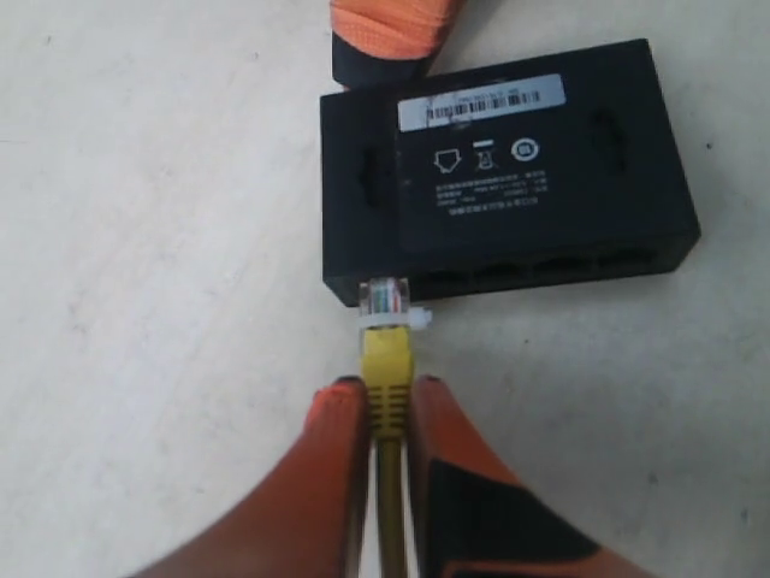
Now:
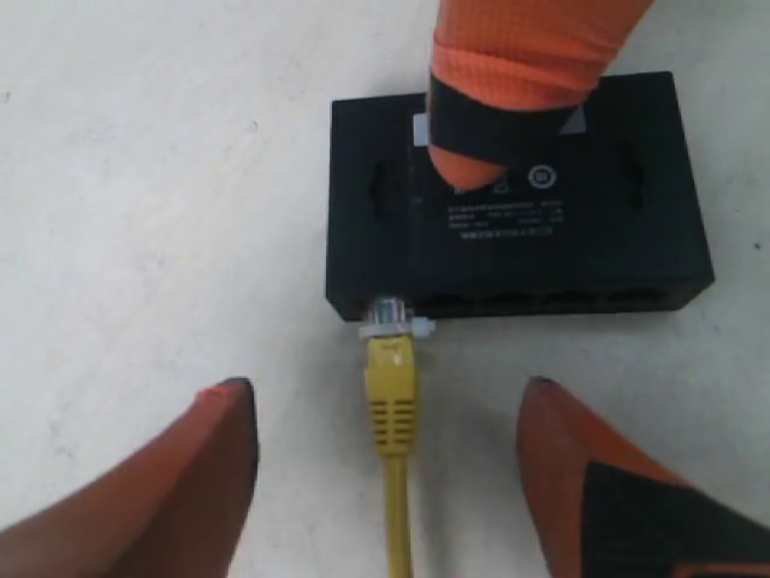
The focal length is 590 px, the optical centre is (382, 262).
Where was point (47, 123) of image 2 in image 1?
[80, 60]
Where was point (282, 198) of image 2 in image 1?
[276, 116]
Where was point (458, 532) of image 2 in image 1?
hidden
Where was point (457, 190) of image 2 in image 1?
moved
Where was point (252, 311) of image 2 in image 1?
[244, 212]
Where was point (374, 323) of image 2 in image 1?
moved
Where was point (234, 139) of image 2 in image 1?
[237, 67]
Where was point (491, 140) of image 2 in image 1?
moved
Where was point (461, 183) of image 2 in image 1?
moved
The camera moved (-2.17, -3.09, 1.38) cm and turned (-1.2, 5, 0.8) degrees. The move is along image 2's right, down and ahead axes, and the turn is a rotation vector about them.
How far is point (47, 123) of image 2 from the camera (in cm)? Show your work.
In image 1: (80, 60)
Lens distortion: small
With the camera's turn undone = (80, 60) rotated by (1.2, -5, -0.8) degrees = (6, 40)
Parallax in y = 40 - 123 = -83 px
Pixels from centre = 40 - 262 = -222 px
Depth = (focal length * move down - pixels from centre * move ahead) / parallax = (590 * (-3.09) - (-222) * 1.38) / (-83) = (-1823.1 - (-306.36)) / (-83) = -1516.74 / (-83) = 18.3 cm
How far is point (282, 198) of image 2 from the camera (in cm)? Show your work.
In image 1: (276, 116)
Lens distortion: small
With the camera's turn undone = (276, 116) rotated by (1.2, -5, -0.8) degrees = (219, 102)
Parallax in y = 102 - 198 = -96 px
Pixels from centre = 102 - 262 = -160 px
Depth = (focal length * move down - pixels from centre * move ahead) / parallax = (590 * (-3.09) - (-160) * 1.38) / (-96) = (-1823.1 - (-220.8)) / (-96) = -1602.3 / (-96) = 16.7 cm
